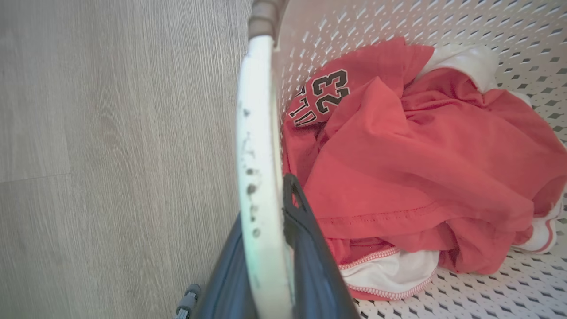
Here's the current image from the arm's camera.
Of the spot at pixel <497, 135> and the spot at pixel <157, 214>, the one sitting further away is the spot at pixel <157, 214>.
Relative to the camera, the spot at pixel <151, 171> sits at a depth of 0.356 metres.
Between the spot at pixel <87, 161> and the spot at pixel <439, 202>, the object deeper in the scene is the spot at pixel <87, 161>.
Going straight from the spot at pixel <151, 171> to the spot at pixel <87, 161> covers 0.106 metres.
